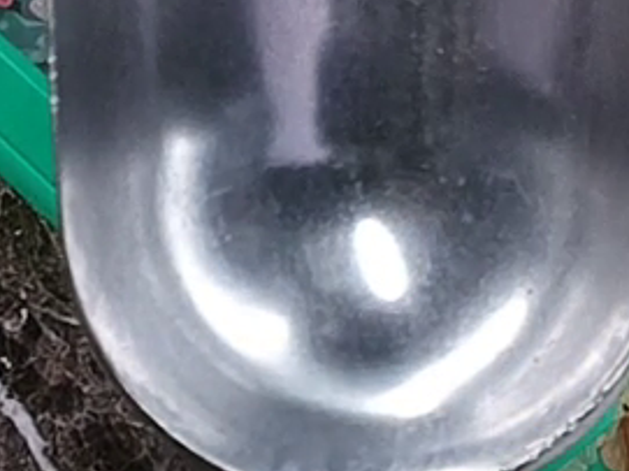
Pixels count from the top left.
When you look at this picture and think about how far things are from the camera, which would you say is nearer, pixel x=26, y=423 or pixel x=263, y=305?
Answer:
pixel x=263, y=305
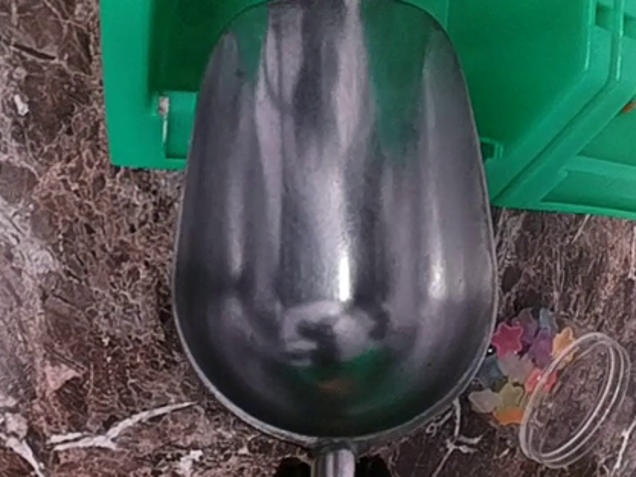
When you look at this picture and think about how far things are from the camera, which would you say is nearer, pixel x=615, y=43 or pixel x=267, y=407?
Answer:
pixel x=267, y=407
